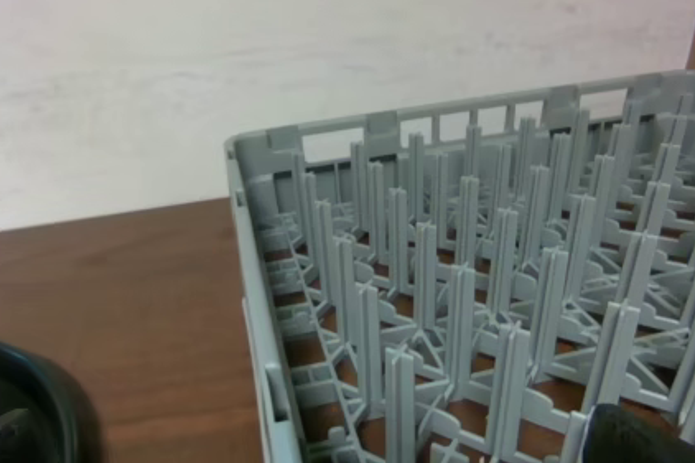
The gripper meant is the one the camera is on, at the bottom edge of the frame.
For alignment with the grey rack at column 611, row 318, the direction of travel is right.
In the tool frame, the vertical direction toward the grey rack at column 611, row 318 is down.
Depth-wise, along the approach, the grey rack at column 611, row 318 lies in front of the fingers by 5.3 in.
